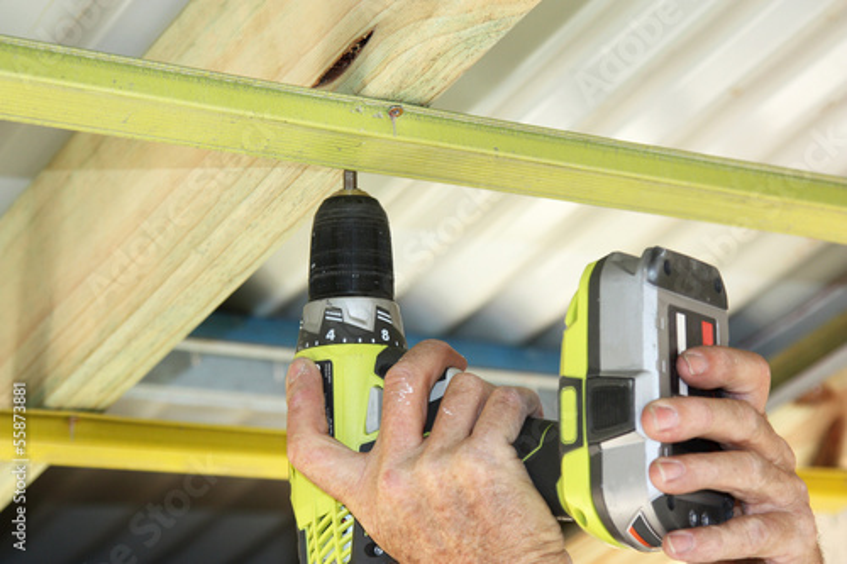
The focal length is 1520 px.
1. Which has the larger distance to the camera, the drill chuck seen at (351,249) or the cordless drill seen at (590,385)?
drill chuck
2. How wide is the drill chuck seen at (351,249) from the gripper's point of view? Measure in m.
0.044
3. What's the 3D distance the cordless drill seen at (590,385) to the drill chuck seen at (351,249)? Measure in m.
0.192
